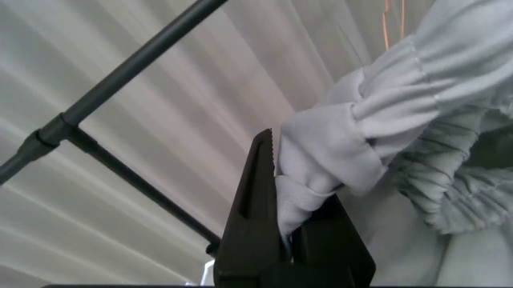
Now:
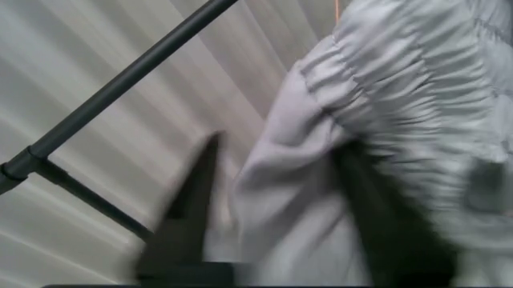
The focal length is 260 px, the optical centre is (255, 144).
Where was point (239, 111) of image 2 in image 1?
[262, 89]
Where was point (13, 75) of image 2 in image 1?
[43, 48]
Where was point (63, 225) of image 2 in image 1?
[91, 195]
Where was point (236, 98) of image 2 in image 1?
[260, 75]
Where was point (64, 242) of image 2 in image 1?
[92, 211]
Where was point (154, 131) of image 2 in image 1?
[177, 107]
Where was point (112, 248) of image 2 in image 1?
[136, 220]
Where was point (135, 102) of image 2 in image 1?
[159, 78]
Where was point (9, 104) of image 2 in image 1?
[40, 77]
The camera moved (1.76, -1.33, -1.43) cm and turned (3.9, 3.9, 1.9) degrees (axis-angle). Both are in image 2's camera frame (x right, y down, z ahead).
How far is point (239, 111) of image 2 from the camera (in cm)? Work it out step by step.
In image 1: (262, 89)
Lens distortion: small
Without the rotation = (262, 89) rotated by (-3.9, -3.9, -1.9) degrees = (243, 107)
Disparity in x = 243 - 239 = 4 px, too small to triangulate
Depth by eye: about 109.7 cm
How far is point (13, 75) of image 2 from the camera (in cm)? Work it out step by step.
In image 1: (43, 48)
Lens distortion: small
Without the rotation = (43, 48) rotated by (-3.9, -3.9, -1.9) degrees = (14, 70)
Disparity in y = 70 - 75 = -5 px, too small to triangulate
Depth by eye: about 77.9 cm
